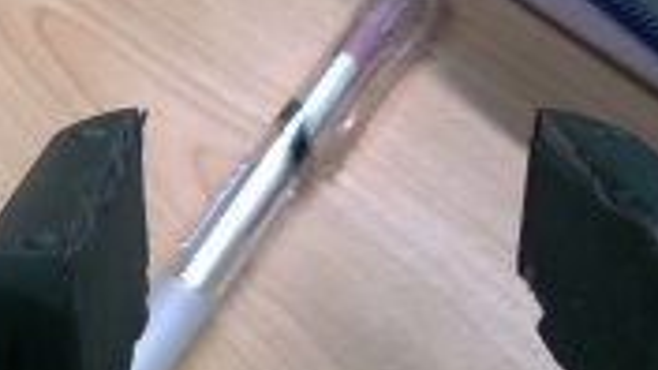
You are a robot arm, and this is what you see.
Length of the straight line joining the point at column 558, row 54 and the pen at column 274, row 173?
~2.7 inches.

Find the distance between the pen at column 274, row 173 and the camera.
~6.2 inches.

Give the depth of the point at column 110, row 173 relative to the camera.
~3.3 inches.

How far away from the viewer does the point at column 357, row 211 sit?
~6.4 inches.

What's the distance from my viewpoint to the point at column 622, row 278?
~3.2 inches.

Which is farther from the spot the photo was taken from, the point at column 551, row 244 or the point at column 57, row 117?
The point at column 57, row 117.

